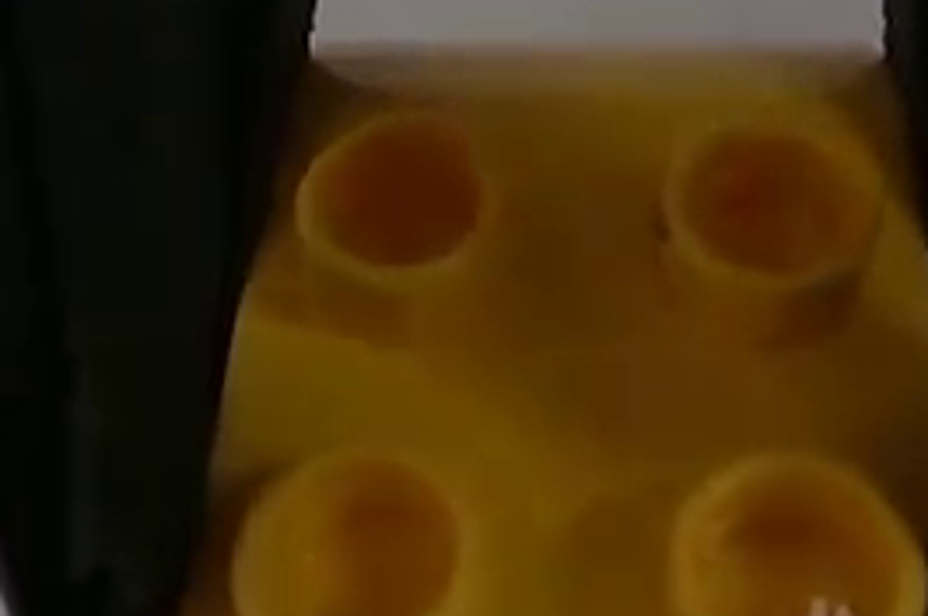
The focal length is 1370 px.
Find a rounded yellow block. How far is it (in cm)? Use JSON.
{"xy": [768, 208], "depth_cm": 7.0}
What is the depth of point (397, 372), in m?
0.067
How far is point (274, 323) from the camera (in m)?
0.069
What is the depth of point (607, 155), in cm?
7.2
